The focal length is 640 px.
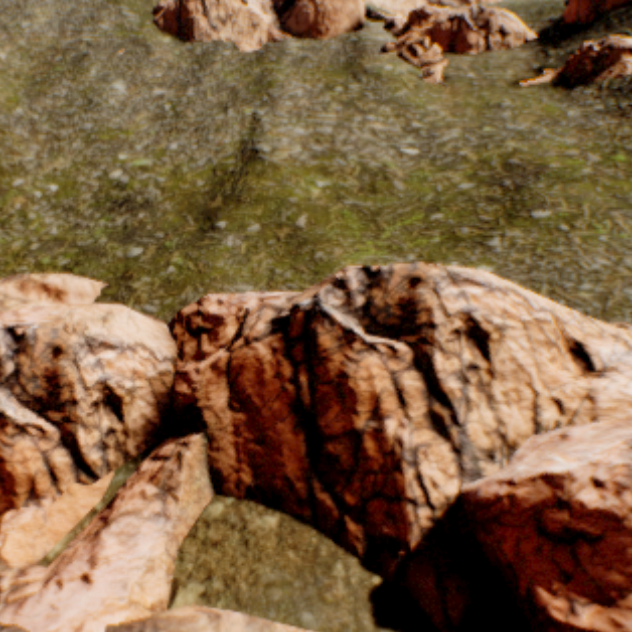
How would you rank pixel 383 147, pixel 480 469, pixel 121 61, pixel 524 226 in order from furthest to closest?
pixel 121 61 > pixel 383 147 > pixel 524 226 > pixel 480 469

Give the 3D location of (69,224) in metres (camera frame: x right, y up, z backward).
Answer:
(-20.14, 7.44, -50.31)

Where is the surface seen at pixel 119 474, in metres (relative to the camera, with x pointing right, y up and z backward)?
(-9.03, -7.27, -27.99)

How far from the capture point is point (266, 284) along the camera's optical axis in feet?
134

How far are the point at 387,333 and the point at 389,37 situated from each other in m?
57.9

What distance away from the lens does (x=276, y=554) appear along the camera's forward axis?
23.5 m

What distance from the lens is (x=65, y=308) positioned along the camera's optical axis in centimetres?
3102

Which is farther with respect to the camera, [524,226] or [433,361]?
[524,226]

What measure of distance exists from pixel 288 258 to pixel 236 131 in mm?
21708

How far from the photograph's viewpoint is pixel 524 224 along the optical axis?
4363 cm

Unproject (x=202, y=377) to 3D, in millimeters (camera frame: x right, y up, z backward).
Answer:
(-5285, -2839, -28826)

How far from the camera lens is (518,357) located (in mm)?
27533

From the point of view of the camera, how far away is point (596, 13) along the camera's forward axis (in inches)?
2852

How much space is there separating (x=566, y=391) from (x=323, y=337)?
31.9ft

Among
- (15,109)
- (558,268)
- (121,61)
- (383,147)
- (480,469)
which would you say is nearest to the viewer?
(480,469)

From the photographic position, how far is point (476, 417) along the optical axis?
26017 millimetres

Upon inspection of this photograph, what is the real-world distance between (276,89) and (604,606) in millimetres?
56649

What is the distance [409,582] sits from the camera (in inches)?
883

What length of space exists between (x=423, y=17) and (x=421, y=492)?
6561 centimetres

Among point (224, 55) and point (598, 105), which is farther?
point (224, 55)

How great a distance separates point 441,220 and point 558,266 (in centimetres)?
930

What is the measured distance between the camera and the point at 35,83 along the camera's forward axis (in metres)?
68.2

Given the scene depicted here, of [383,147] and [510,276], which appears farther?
[383,147]
